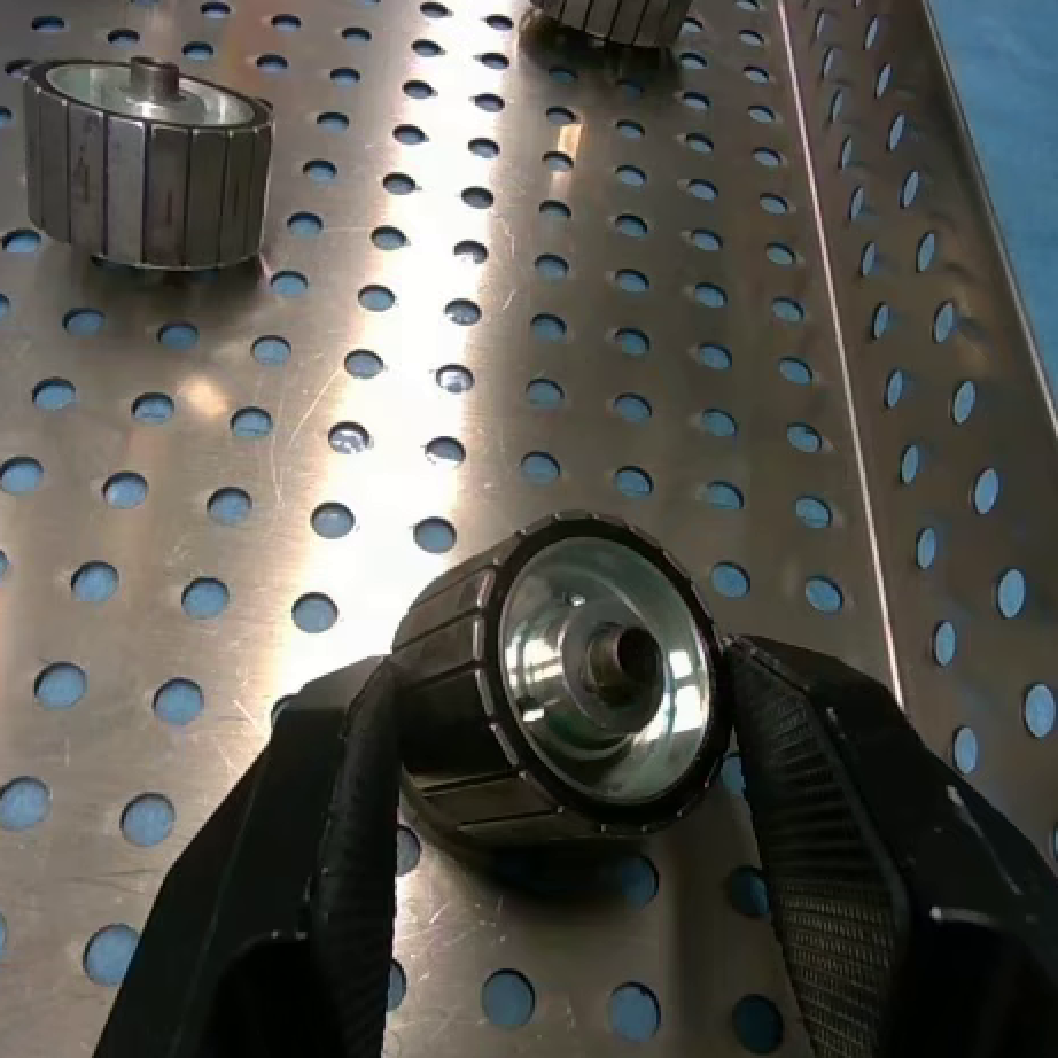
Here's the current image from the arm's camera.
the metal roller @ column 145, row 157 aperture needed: 4 centimeters.
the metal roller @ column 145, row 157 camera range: 13 centimeters.
